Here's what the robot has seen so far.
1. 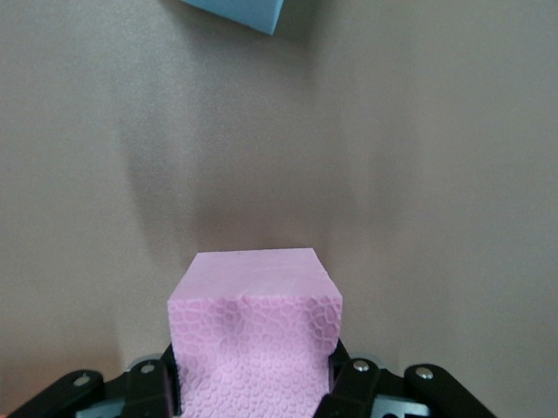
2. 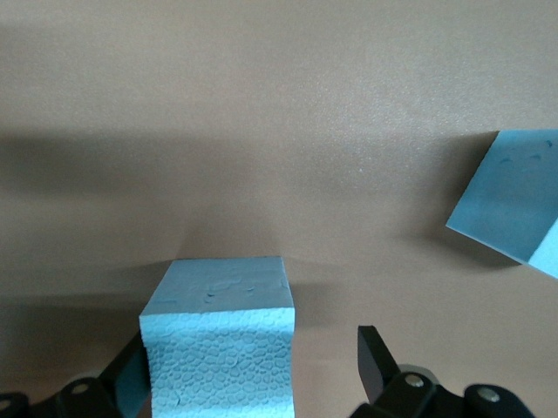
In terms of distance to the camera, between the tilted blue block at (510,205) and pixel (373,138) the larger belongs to pixel (373,138).
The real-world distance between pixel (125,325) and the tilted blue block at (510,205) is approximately 20.8 cm.
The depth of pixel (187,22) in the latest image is 16.1 cm.
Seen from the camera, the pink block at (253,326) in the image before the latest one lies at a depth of 11.9 cm.
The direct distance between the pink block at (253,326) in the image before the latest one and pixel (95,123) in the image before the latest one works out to 12.1 cm.
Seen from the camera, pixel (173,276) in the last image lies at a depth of 16.3 cm.
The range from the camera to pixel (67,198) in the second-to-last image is 16.4 cm.
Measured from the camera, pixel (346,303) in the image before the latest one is 18.8 cm away.
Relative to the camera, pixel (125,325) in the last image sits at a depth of 19.1 cm.
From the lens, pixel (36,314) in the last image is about 18.7 cm away.
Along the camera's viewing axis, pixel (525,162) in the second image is 15.4 cm out.
